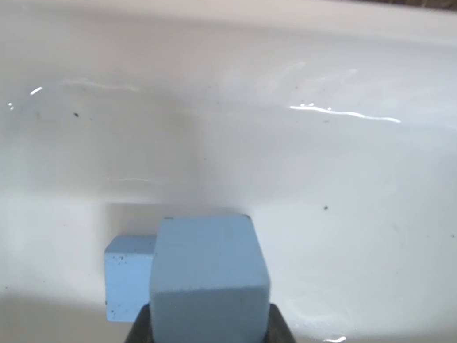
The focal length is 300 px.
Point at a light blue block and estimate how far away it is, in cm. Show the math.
Location: (209, 281)
Opposite edges: (150, 300), (269, 294)
Size in pixels = √((269 − 150)² + (300 − 294)²) = 119 px
Physical size ≈ 2.8 cm
Distance = focal length × physical size ÷ size in pixels = 300 × 2.8 ÷ 119 = 7.1 cm
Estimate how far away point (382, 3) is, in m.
0.116
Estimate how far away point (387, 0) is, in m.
0.116
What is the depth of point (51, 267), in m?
0.135
